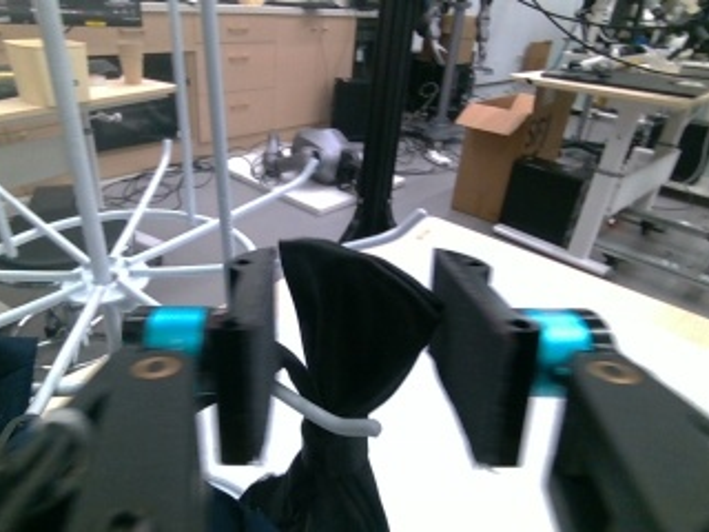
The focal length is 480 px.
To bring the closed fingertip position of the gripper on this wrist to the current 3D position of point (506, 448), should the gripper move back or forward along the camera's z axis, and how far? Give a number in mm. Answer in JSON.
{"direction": "back", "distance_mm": 29}

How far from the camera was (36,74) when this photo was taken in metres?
1.12

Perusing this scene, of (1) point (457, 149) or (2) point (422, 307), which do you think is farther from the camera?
(1) point (457, 149)

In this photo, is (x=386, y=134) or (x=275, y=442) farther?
(x=386, y=134)

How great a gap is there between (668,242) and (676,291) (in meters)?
0.44

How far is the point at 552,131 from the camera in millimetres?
2318

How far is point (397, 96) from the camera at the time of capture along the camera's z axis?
139.8cm

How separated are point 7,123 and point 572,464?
1.38 metres

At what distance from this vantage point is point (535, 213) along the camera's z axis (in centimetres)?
211.8

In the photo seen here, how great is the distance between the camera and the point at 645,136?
8.401ft

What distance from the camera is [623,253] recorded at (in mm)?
2063

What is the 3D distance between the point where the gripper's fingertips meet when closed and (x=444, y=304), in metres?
0.02

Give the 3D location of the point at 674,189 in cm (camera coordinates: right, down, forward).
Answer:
(175.1, -42.1, 281.0)

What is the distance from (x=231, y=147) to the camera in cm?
288.3

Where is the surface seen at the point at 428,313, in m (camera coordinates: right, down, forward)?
(0.015, 0.010, 0.102)

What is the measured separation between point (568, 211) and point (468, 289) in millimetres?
2111

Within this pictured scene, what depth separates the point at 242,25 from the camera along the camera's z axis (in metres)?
2.62

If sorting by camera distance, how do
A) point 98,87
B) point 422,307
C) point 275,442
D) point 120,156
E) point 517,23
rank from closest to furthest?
point 422,307, point 275,442, point 98,87, point 120,156, point 517,23

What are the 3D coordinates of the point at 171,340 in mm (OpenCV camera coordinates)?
(-32, 13, 80)

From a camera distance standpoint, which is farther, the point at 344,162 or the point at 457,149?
the point at 457,149

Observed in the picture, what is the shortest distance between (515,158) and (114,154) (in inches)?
76.31

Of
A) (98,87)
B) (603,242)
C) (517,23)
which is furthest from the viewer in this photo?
(517,23)

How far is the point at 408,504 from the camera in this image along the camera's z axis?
32.0 cm

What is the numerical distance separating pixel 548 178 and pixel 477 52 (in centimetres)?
197.8

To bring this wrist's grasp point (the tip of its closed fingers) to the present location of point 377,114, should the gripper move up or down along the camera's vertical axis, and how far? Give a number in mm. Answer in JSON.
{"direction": "up", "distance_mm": 451}

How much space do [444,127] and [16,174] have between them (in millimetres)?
2702

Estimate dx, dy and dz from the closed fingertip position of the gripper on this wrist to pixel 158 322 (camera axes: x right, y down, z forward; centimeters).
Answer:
(-3.3, 0.3, -3.1)
